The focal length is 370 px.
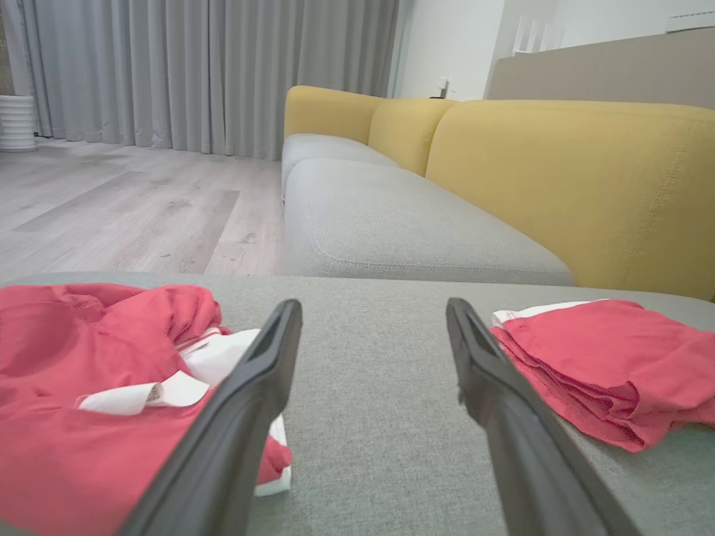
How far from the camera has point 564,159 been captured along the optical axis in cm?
84.7

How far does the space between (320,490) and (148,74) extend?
377.2cm

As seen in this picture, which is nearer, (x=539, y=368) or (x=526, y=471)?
(x=526, y=471)

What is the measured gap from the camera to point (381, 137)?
238.8cm

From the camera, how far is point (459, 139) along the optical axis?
1379 mm

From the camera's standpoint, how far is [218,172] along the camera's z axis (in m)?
2.709

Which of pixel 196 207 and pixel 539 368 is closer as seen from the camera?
pixel 539 368

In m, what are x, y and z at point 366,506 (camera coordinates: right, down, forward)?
(0.005, 0.125, 0.182)

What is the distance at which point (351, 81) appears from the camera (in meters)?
3.422

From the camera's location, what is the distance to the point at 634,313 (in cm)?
30.9

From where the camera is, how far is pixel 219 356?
229mm

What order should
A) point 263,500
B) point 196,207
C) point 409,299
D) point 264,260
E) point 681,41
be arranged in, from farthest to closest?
point 196,207 > point 264,260 > point 681,41 > point 409,299 > point 263,500

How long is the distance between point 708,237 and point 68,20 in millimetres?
4057

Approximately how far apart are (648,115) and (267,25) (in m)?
3.269

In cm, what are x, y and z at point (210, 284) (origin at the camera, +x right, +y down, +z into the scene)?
(-15.6, 1.7, 39.2)

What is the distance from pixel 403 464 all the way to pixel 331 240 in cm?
49.6

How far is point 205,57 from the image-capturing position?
311.7 cm

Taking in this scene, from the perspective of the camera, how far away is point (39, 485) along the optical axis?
0.138 metres

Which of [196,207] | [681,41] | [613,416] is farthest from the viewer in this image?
[196,207]

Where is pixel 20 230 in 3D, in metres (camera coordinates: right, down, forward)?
(-1.233, -0.138, 1.343)

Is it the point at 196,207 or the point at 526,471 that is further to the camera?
the point at 196,207

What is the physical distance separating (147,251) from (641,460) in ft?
4.767

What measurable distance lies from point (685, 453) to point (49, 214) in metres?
2.022
